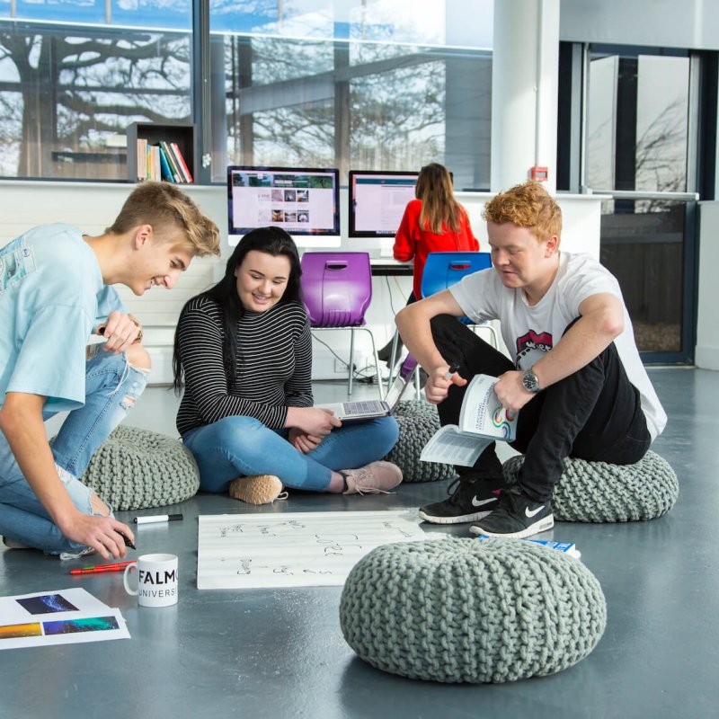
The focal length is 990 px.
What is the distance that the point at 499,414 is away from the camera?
7.77ft

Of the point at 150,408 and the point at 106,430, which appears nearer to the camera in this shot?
the point at 106,430

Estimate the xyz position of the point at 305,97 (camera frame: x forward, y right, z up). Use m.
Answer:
(6.50, -0.36, 1.73)

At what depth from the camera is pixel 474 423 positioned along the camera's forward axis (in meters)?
2.32

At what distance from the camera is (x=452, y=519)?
95.5 inches

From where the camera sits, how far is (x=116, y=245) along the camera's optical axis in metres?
1.87

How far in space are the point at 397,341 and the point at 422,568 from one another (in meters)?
3.59

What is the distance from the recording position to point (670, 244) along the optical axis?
692 centimetres

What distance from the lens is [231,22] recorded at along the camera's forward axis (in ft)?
20.6

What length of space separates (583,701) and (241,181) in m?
4.45

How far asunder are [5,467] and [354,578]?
0.83 meters

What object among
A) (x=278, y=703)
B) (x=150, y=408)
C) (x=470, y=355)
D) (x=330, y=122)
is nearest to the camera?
(x=278, y=703)

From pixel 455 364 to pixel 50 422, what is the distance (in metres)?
2.14

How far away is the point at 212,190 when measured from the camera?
5.66m

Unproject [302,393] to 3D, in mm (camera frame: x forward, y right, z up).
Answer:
(2863, -166, -98)

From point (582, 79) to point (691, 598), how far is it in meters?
5.42

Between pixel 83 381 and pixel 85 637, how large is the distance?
0.43 m

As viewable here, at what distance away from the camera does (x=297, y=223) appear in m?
5.59

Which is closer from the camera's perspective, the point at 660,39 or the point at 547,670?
the point at 547,670

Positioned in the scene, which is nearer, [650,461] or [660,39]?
[650,461]

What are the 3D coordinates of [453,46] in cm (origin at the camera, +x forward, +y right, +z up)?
(665, 63, 211)

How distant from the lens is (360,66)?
6566 mm

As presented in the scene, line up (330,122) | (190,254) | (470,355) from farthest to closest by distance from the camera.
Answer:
(330,122) > (470,355) > (190,254)
